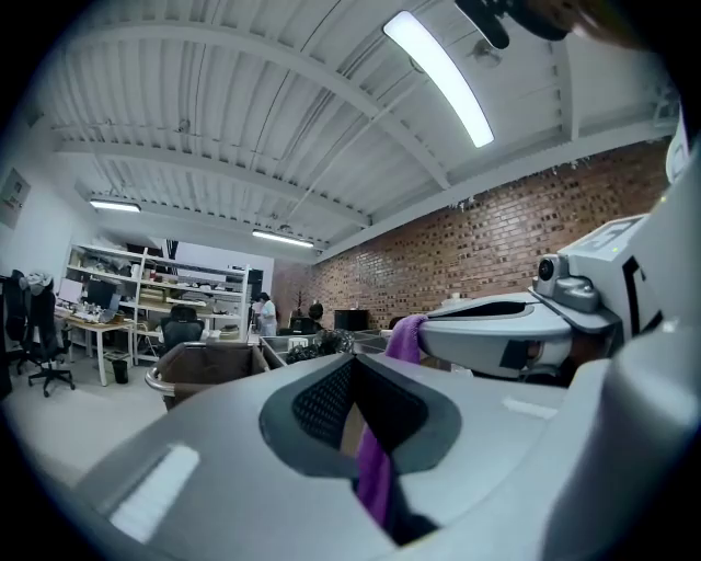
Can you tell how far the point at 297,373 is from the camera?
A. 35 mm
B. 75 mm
B.
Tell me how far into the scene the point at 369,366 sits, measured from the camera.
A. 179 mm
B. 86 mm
B.
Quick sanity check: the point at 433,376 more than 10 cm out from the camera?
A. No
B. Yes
A.
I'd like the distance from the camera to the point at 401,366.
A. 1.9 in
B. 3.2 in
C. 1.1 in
B.
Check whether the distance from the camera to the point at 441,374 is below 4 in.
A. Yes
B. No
A.
